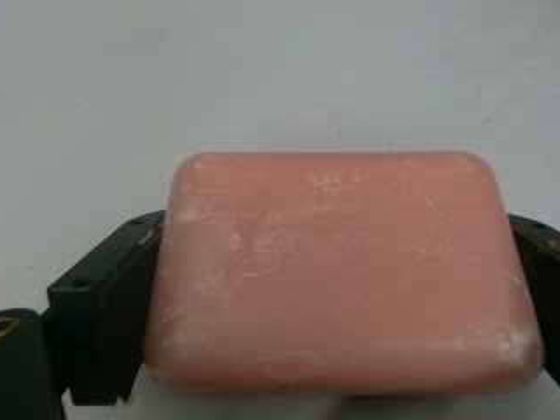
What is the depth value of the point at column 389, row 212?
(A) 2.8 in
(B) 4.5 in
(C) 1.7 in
(A)
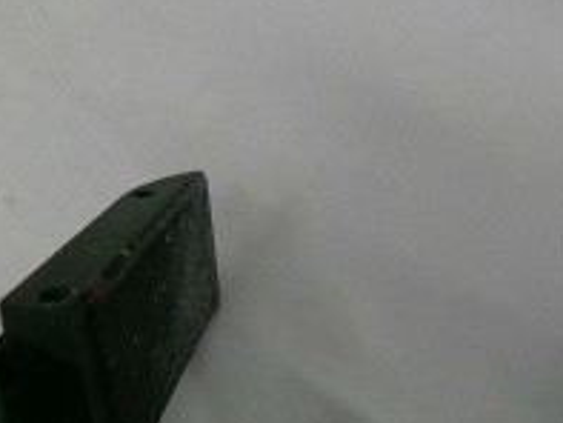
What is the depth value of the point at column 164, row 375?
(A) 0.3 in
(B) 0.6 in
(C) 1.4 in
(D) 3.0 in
(D)
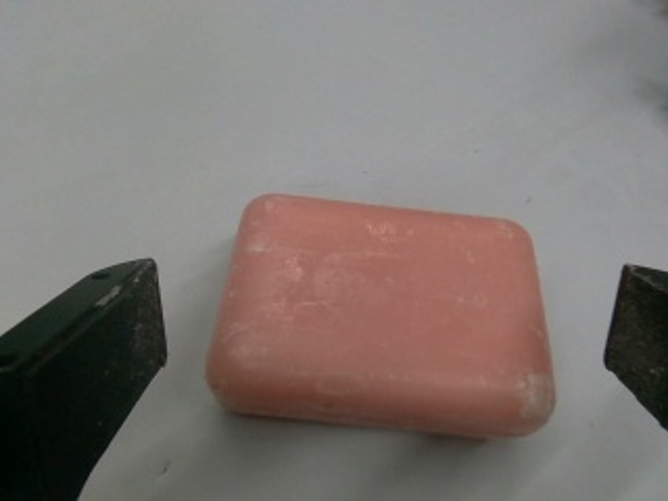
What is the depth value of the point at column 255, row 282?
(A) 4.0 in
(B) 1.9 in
(A)
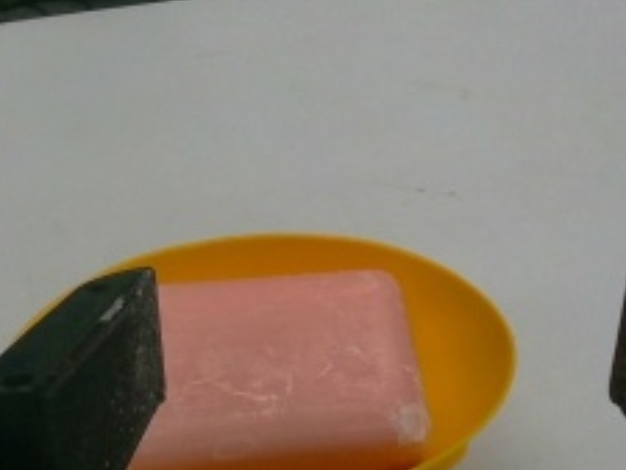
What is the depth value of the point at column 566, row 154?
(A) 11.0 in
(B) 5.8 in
(A)
